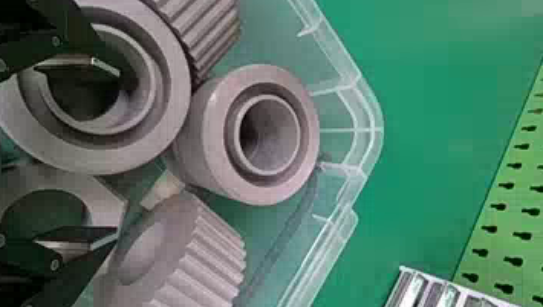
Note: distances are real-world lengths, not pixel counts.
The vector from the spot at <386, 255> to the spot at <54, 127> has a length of 46 cm.
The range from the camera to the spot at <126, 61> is 19 cm.
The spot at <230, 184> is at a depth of 21 cm.
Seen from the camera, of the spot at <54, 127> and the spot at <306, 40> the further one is the spot at <306, 40>.
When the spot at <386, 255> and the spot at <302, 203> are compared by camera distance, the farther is the spot at <386, 255>.
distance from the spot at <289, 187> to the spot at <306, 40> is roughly 10 cm
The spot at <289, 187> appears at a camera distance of 24 cm.
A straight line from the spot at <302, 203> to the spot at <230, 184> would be 6 cm long.
